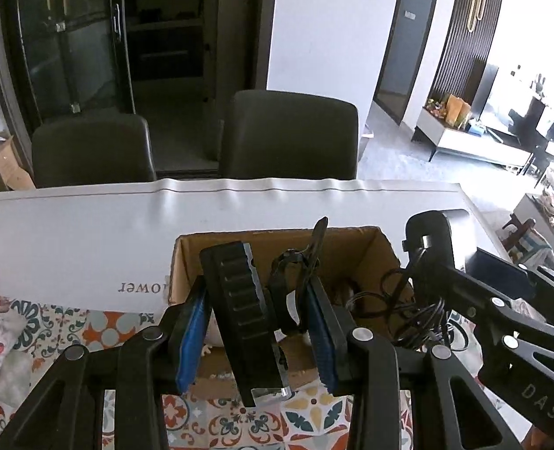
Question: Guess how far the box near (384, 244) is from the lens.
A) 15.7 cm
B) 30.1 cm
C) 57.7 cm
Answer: B

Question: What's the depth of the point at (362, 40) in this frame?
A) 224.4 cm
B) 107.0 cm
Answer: B

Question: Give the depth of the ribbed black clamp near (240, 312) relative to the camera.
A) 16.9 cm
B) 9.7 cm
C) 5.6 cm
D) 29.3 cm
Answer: B

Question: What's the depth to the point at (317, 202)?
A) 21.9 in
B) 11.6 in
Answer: A

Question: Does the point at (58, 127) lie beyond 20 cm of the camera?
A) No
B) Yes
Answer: B

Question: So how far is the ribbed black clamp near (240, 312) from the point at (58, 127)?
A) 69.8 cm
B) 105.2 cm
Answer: A

